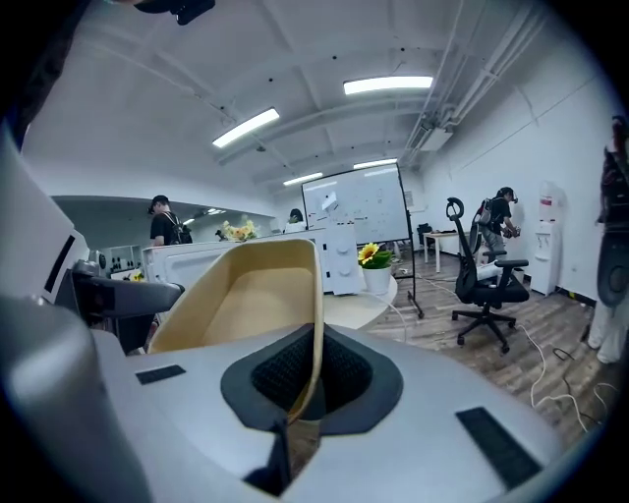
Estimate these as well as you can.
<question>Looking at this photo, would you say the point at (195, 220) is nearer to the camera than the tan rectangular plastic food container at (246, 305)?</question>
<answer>nope</answer>
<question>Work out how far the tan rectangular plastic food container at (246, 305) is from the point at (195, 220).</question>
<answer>449.6 cm</answer>
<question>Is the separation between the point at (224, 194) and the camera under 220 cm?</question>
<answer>nope</answer>
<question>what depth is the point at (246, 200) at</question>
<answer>408.1 cm</answer>
